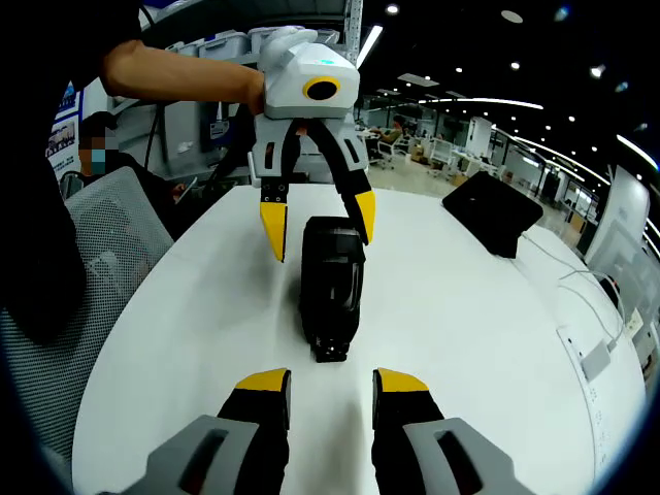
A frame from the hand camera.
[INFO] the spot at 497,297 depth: 9 inches.
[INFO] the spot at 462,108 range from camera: 147 inches.
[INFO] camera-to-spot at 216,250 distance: 11 inches.
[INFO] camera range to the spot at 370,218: 7 inches.
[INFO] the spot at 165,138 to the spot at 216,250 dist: 80 inches.
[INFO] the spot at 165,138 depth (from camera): 52 inches.
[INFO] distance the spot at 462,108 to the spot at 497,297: 239 inches.
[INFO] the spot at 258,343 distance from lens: 7 inches.
